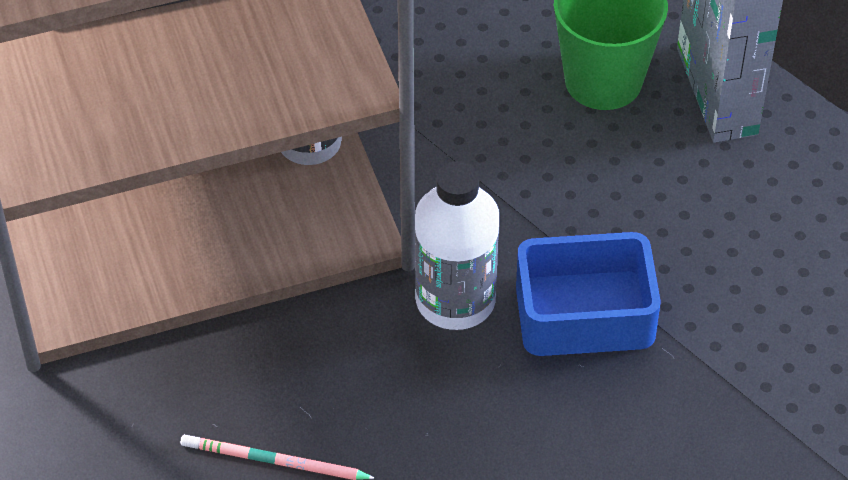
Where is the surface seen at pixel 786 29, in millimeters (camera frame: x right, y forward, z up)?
(349, 2149, 203)

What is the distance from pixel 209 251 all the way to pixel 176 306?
0.182ft

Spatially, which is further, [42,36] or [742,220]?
[742,220]

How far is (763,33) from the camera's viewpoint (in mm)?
1677

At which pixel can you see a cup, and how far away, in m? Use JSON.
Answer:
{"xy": [605, 64], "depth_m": 1.735}

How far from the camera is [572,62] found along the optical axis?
1.755 meters

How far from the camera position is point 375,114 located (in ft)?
5.077

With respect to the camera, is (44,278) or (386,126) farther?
(386,126)

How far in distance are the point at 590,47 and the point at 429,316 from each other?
0.247 m

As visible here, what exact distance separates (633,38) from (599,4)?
4.0 centimetres

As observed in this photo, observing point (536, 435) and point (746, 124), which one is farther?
point (746, 124)

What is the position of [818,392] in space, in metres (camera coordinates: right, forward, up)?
(0.288, 1.627, -0.111)

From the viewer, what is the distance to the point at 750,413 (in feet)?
5.304

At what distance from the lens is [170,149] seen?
5.015 feet

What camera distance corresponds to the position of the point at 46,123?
5.062 ft

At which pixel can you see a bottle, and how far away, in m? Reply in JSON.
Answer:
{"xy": [456, 249], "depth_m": 1.584}

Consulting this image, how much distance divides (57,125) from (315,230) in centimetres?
24.4

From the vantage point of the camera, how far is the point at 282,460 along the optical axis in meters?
1.584

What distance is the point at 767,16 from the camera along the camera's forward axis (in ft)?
5.456
